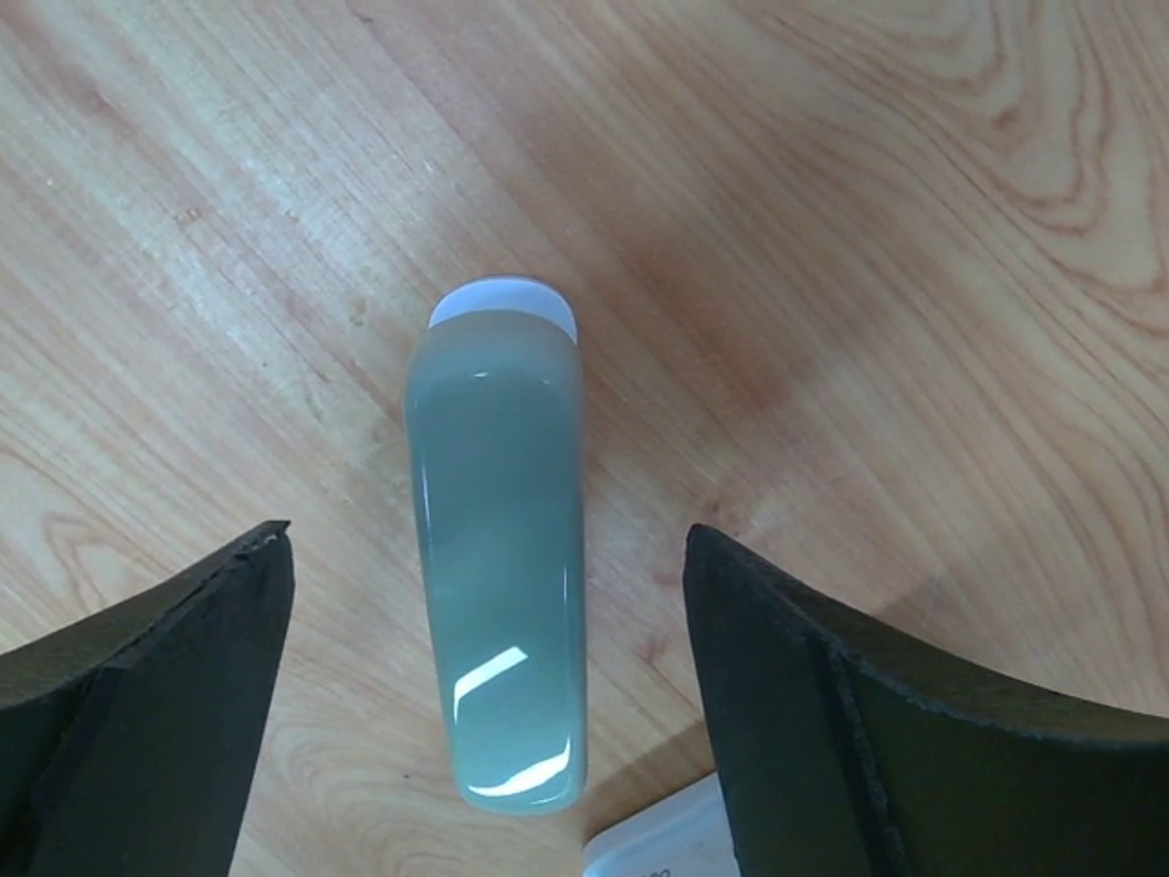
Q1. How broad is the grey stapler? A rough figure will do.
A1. roughly 1 inch

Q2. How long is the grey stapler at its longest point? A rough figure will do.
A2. It measures roughly 4 inches.

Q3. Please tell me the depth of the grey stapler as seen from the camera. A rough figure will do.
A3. The camera is 5 inches from the grey stapler.

